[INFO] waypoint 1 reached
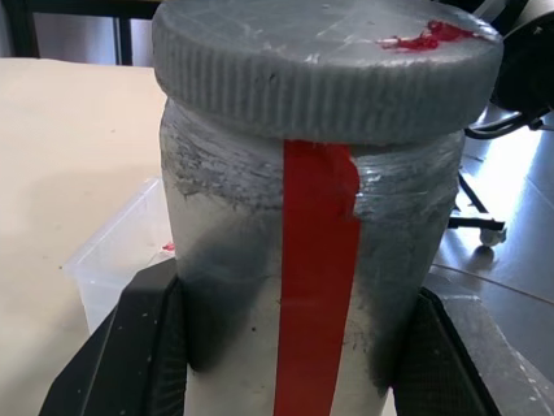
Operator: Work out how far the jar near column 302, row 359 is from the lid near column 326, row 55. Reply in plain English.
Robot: 42 millimeters
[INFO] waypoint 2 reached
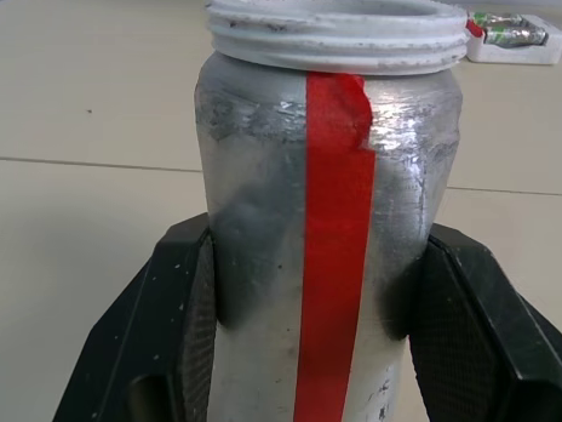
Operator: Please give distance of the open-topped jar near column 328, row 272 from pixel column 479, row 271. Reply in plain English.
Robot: Around 23 millimeters, point to point.
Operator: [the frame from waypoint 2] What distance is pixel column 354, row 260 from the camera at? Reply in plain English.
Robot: It's roughly 73 millimeters from the lens.
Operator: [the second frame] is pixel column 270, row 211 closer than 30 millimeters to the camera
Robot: No
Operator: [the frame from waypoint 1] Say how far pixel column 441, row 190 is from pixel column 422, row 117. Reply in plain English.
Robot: That's roughly 12 millimeters.
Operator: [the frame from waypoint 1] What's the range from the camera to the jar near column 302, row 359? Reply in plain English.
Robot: I'd estimate 74 millimeters.
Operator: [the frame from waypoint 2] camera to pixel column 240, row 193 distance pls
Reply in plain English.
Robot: It's roughly 74 millimeters from the lens.
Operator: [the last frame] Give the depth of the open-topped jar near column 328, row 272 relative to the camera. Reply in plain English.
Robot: 74 millimeters.
